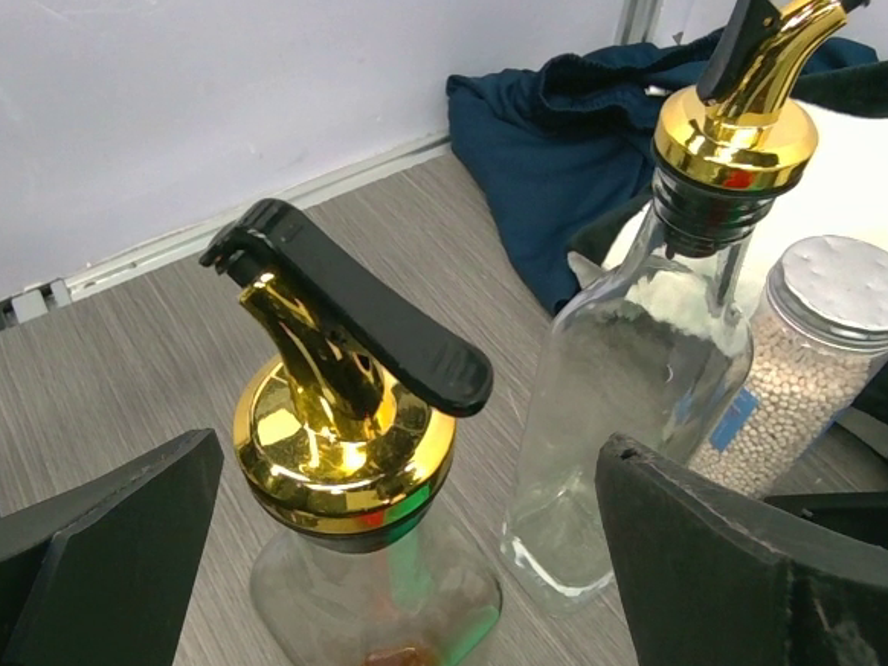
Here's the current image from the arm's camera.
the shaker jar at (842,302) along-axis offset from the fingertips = 10.9 centimetres
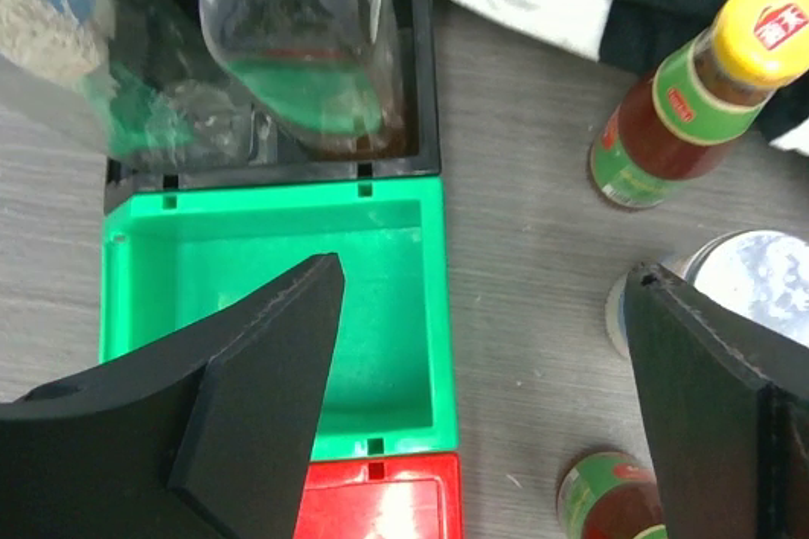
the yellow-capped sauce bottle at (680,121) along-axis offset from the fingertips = 10.0 centimetres
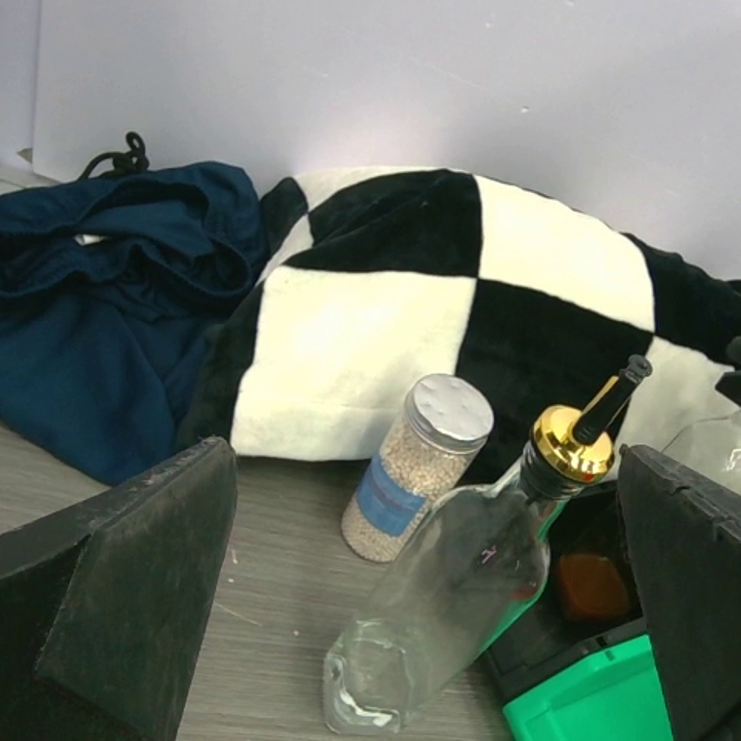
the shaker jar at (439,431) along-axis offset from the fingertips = 15.4 centimetres
